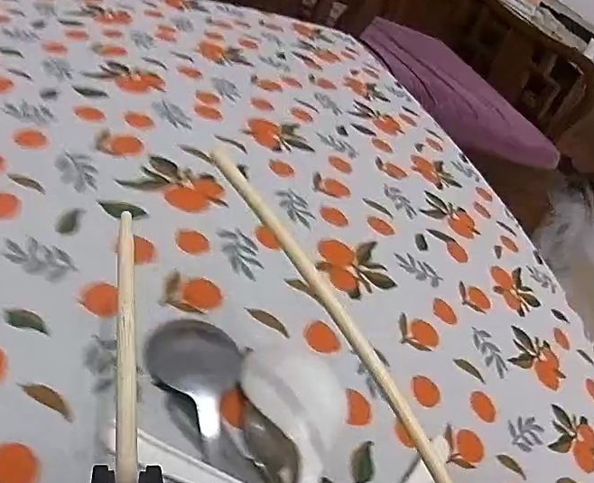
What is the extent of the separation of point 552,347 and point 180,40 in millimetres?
425

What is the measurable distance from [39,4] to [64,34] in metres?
0.079

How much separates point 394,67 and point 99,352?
0.886m

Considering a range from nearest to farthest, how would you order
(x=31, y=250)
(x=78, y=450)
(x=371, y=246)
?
(x=78, y=450)
(x=31, y=250)
(x=371, y=246)

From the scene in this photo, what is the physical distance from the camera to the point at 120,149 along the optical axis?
343 millimetres

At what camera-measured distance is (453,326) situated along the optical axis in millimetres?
356

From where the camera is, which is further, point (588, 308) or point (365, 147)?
point (588, 308)

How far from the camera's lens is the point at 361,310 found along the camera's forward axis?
1.063 ft

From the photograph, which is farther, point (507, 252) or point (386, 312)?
point (507, 252)

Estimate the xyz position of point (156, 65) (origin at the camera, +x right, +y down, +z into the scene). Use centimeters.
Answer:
(-11.1, -15.5, 45.4)

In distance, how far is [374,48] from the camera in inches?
40.70

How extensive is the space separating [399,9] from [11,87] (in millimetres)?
1319

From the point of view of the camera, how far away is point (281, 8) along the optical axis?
29.93 inches

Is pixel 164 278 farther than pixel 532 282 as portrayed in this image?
No

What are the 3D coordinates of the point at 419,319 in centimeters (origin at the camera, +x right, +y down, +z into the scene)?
(7.8, 4.5, 34.4)

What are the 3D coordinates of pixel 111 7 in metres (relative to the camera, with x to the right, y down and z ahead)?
(-0.175, -0.253, 0.528)

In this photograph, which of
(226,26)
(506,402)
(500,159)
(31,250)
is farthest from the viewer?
(500,159)

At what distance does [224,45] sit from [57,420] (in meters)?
0.441

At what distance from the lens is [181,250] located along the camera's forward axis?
0.296 m

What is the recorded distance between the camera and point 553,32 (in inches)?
59.34

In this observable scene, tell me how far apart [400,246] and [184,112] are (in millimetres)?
185

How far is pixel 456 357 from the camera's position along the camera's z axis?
334 millimetres

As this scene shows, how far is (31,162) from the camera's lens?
0.300 metres
